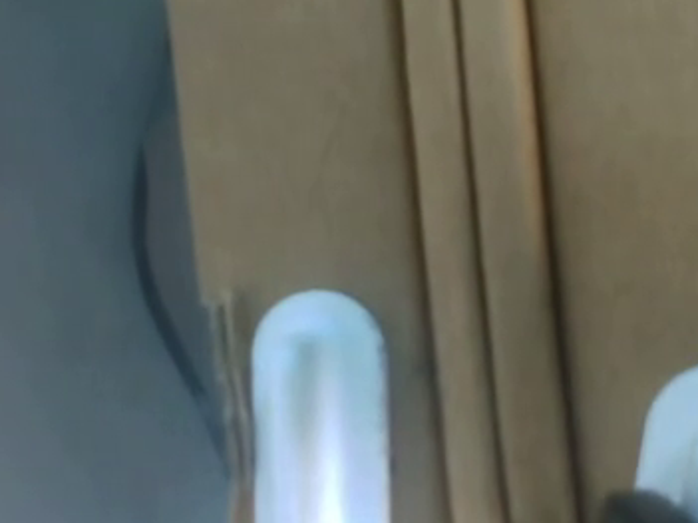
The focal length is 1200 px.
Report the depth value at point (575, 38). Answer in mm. 130 mm
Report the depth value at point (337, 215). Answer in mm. 137 mm
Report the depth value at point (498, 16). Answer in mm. 131 mm
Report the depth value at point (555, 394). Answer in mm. 130 mm
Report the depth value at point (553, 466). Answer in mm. 130 mm
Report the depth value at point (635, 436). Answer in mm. 127 mm
